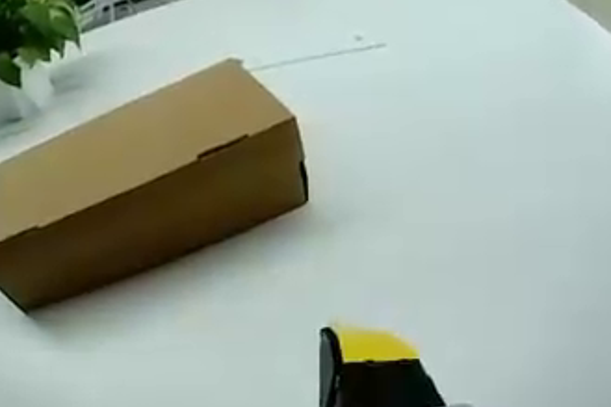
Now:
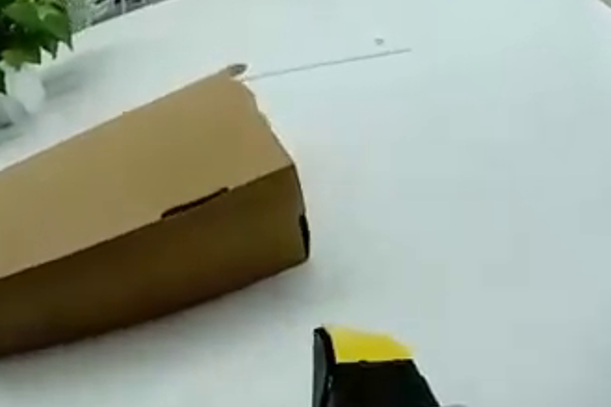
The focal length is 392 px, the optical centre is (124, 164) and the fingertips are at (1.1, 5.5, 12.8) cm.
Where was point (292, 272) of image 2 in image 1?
[294, 213]
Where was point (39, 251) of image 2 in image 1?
[93, 196]
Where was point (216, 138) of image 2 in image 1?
[225, 106]
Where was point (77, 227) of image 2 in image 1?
[123, 175]
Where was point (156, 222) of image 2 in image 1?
[193, 162]
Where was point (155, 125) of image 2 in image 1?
[167, 103]
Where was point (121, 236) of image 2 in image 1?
[163, 177]
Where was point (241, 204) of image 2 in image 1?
[254, 150]
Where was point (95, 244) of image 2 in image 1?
[141, 184]
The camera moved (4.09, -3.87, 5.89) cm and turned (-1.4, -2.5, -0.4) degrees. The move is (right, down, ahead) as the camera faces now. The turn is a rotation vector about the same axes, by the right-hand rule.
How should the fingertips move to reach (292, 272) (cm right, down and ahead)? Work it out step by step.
In image 1: (294, 213)
Lens distortion: too large to triangulate
Depth ≈ 24.7 cm
Right of the camera ≈ 11.7 cm
Down from the camera ≈ 7.5 cm
Offset = (right, down, depth) - fingertips = (11.7, 7.5, 24.7) - (1.1, 5.5, 12.8) = (10.6, 2.0, 11.9) cm
Between the fingers? no
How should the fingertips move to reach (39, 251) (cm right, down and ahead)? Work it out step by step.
In image 1: (93, 196)
Lens distortion: small
With the camera's turn undone = (93, 196) rotated by (1.4, 2.5, 0.4) degrees = (110, 186)
Shift in x = 110 - 39 = 71 px
Pixels from centre = 110 - 124 = -14 px
Depth = (focal length × move right - pixels from centre × move ahead) / shift = (392 × 4.09 - (-14) × 5.89) / 71 = (1603.28 - (-82.46)) / 71 = 1685.74 / 71 = 23.7 cm
Right of the camera ≈ -5.3 cm
Down from the camera ≈ 5.5 cm
Offset = (right, down, depth) - fingertips = (-5.3, 5.5, 23.7) - (1.1, 5.5, 12.8) = (-6.4, 0.0, 10.9) cm
Between the fingers? no
